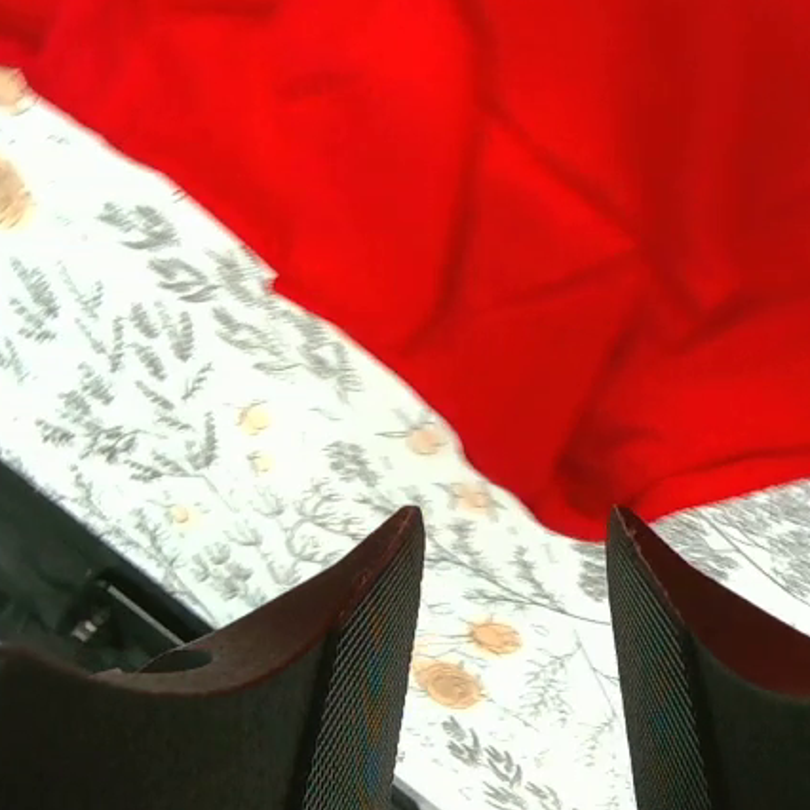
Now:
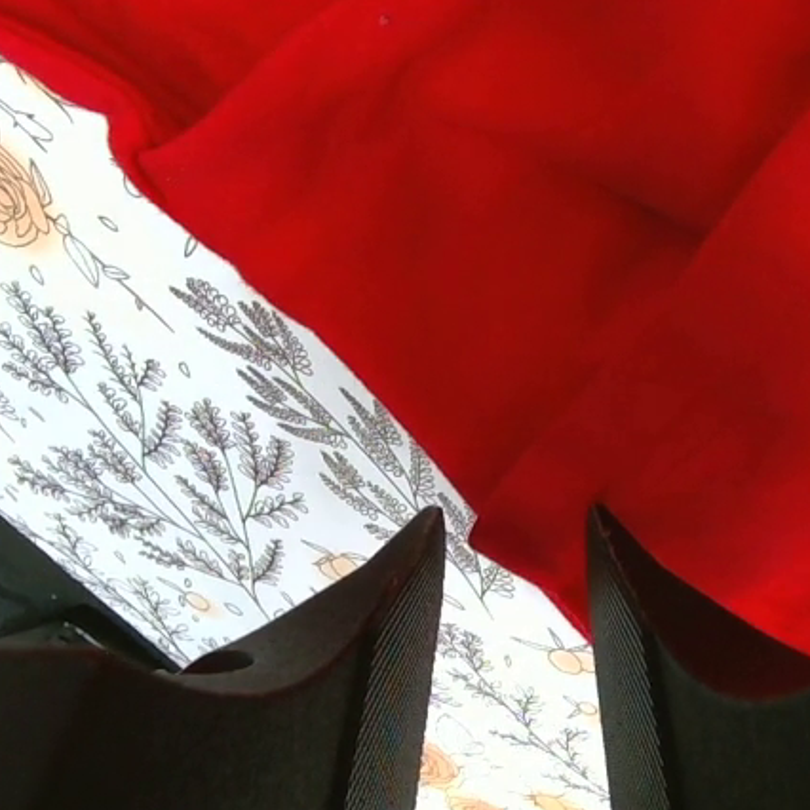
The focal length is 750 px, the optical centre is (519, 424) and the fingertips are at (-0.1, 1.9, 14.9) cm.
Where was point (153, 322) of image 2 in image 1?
[93, 248]
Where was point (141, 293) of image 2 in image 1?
[82, 230]
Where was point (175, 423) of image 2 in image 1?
[124, 330]
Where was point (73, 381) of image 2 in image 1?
[60, 323]
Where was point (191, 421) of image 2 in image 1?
[132, 322]
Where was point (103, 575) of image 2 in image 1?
[113, 518]
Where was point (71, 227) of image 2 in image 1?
[34, 195]
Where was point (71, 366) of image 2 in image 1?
[56, 310]
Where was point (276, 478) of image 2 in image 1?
[192, 348]
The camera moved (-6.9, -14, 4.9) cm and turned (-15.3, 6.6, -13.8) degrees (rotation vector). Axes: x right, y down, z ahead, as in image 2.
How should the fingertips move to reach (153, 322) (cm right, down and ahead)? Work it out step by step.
In image 1: (93, 248)
Lens distortion: small
Corrected for the turn = (93, 248) rotated by (15.3, -6.6, 13.8) degrees = (-3, -143)
Shift in y = -143 - 322 = -465 px
Pixels from centre = -143 - 424 = -567 px
Depth = (focal length * move down - pixels from centre * move ahead) / shift = (750 * (-14) - (-567) * 4.9) / (-465) = (-10500 - (-2778.3)) / (-465) = -7721.7 / (-465) = 16.6 cm
Right of the camera = (x - centre x) * depth / focal length = (153 - 519) * 16.6 / 750 = -8.1 cm
Down from the camera = (y - centre y) * depth / focal length = (322 - 424) * 16.6 / 750 = -2.3 cm
From the fingertips = (right, down, depth) - fingertips = (-8.1, -2.3, 16.6) - (-0.1, 1.9, 14.9) = (-8.0, -4.2, 1.7) cm
Between the fingers? no
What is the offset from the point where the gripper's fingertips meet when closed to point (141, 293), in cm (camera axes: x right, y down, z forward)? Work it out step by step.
In image 1: (82, 230)
Lens distortion: small
Corrected for the turn = (82, 230) rotated by (15.3, -6.6, 13.8) degrees = (-16, -173)
Shift in y = -173 - 293 = -466 px
Pixels from centre = -173 - 424 = -597 px
Depth = (focal length * move down - pixels from centre * move ahead) / shift = (750 * (-14) - (-597) * 4.9) / (-466) = (-10500 - (-2925.3)) / (-466) = -7574.7 / (-466) = 16.3 cm
Right of the camera ≈ -8.4 cm
Down from the camera ≈ -2.9 cm
From the fingertips = (right, down, depth) - fingertips = (-8.4, -2.9, 16.3) - (-0.1, 1.9, 14.9) = (-8.3, -4.8, 1.4) cm
Between the fingers? no
